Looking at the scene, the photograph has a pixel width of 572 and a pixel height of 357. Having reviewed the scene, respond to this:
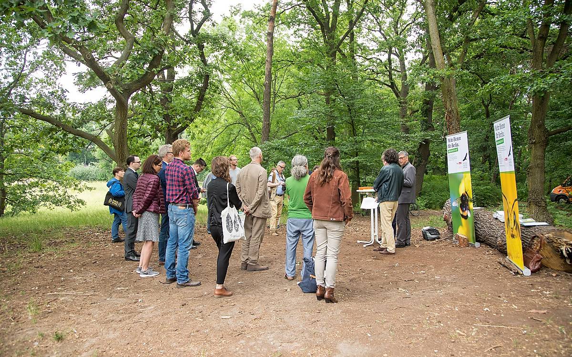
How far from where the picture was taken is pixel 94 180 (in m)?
41.0

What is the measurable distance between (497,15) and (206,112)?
9728 mm

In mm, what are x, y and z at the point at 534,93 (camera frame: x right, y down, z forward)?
(5378, -1851, 7922)

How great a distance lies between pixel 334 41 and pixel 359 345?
14980mm

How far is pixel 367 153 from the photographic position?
13.6m

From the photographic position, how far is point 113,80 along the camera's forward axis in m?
8.52

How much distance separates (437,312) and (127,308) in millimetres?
3596

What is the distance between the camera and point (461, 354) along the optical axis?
3.07 metres

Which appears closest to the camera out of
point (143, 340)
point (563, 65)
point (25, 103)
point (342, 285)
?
point (143, 340)

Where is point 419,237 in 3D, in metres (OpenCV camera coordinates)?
(3.19, 1.41, 8.75)

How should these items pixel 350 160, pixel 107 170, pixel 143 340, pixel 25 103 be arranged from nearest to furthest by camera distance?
pixel 143 340, pixel 25 103, pixel 350 160, pixel 107 170

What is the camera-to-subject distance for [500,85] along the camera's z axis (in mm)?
8398

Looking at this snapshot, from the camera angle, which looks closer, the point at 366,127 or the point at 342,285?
the point at 342,285

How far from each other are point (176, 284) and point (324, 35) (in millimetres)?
14524

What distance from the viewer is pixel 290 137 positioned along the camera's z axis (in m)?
19.4

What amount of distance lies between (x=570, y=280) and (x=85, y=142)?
12069 millimetres

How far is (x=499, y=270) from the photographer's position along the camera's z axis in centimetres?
550

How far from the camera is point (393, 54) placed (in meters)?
18.4

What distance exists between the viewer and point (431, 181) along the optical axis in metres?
19.7

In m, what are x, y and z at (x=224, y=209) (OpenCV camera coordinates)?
(-0.79, 0.40, 4.71)

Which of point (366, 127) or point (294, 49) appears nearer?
point (366, 127)

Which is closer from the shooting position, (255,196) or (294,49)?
(255,196)

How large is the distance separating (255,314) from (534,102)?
9.19 metres
